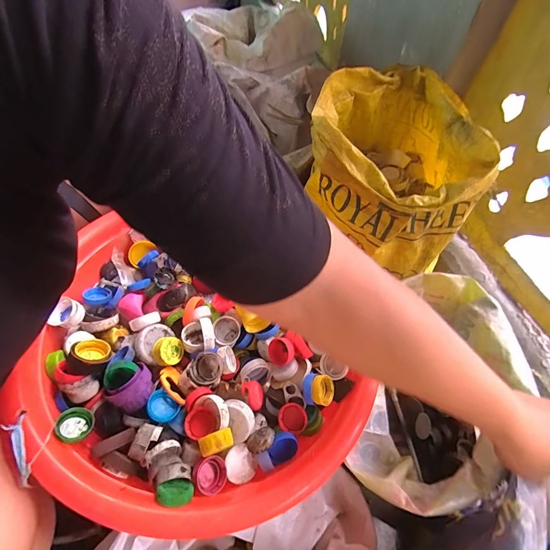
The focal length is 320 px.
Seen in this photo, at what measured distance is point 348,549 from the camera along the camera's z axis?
37.6 centimetres

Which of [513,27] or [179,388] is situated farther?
[513,27]

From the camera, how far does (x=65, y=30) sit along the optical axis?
0.356ft

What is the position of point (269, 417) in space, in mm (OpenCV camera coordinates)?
(-5, 150, 333)

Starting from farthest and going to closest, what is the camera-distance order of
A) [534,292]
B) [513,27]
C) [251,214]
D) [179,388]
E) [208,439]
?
[534,292], [513,27], [179,388], [208,439], [251,214]

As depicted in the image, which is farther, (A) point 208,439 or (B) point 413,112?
(B) point 413,112

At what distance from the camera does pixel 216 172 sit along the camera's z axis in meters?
0.15

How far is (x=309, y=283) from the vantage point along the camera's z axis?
0.630 ft

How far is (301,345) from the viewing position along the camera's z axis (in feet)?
1.15

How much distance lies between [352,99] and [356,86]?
0.03m

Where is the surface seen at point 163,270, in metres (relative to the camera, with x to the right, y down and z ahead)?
(-0.137, -0.006, 0.388)

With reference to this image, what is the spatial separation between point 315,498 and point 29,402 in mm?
357

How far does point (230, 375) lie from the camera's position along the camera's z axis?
350 mm

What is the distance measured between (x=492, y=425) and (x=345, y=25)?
1125 mm

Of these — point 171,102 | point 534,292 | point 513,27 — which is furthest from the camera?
point 534,292

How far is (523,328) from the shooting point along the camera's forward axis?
1.888 ft

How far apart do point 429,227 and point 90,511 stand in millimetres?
471

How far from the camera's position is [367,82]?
51.2 cm

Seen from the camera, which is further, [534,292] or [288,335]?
[534,292]

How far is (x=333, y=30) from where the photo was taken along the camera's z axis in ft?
3.43

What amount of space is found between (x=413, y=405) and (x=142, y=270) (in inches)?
18.46

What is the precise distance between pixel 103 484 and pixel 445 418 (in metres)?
0.49

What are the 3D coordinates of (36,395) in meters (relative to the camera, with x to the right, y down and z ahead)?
(-0.225, 0.113, 0.297)
